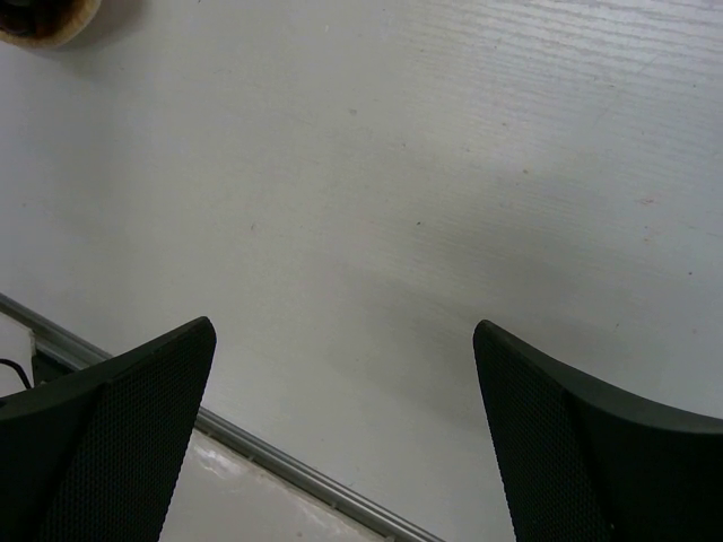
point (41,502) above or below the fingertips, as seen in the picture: below
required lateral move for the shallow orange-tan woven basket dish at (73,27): left
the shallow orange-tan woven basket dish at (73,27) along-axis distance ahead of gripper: 0.267 m
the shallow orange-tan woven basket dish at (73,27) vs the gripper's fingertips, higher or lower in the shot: higher
